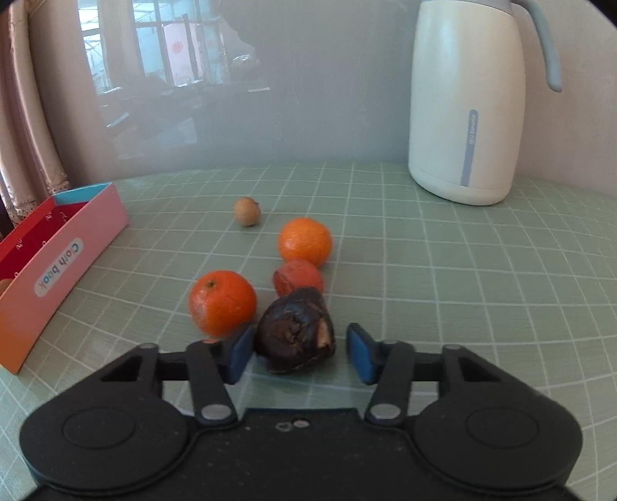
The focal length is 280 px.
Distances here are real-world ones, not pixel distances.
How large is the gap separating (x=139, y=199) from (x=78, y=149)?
1.176 ft

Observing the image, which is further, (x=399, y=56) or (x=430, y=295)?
(x=399, y=56)

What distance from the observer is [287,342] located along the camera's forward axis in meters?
0.138

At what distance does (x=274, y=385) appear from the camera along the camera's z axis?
0.147 m

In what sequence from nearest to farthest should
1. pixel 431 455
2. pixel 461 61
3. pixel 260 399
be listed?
pixel 431 455 < pixel 260 399 < pixel 461 61

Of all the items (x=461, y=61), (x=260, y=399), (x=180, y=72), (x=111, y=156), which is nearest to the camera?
(x=260, y=399)

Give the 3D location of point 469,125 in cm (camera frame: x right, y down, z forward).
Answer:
(15.1, -12.4, 20.5)

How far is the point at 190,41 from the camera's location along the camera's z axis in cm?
31.1

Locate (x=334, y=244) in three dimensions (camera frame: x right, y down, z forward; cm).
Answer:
(2.7, -1.5, 23.4)

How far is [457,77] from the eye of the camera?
18.9cm

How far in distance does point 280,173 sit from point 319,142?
0.088m

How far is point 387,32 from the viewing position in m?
0.261

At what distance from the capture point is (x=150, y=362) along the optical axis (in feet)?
0.249

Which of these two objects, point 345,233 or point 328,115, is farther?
point 328,115

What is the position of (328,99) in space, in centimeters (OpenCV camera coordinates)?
(3.5, -22.0, 34.1)

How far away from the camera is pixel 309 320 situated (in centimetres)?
13.9

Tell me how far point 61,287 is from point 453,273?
0.350 metres

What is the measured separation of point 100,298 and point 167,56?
1.242 feet

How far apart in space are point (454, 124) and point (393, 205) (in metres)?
0.103

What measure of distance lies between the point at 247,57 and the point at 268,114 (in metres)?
0.095

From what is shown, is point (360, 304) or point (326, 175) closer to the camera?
point (360, 304)

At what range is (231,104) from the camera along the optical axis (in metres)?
0.373

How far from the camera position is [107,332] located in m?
0.183
